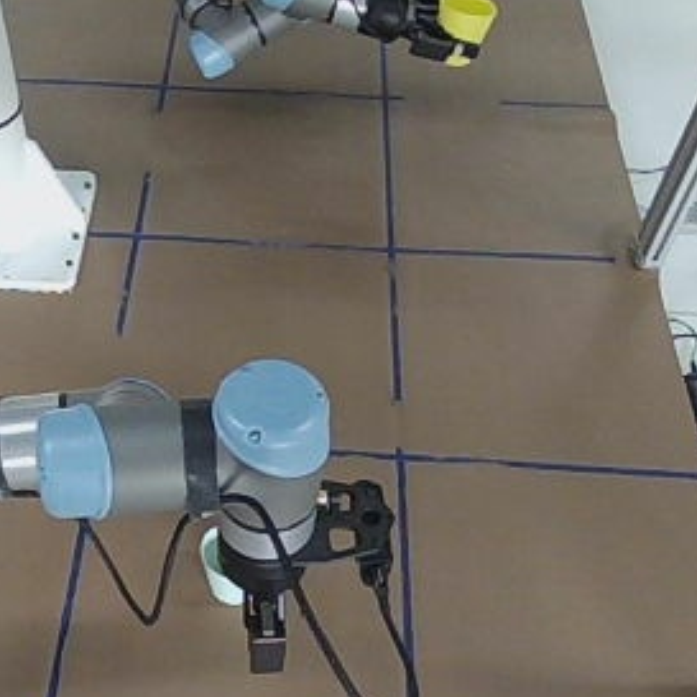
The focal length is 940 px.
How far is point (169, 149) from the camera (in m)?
1.612
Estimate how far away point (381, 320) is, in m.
1.380
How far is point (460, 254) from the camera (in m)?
1.462
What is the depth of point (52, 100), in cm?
169.4
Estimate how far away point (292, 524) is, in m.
0.673
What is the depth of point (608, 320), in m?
1.385
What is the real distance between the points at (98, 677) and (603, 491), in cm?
67.8
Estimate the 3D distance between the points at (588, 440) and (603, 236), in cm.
41.4
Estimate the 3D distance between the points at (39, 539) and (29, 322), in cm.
37.2
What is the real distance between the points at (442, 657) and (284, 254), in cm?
68.7
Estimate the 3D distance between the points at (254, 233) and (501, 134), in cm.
50.7
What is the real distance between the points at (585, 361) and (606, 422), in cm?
11.2
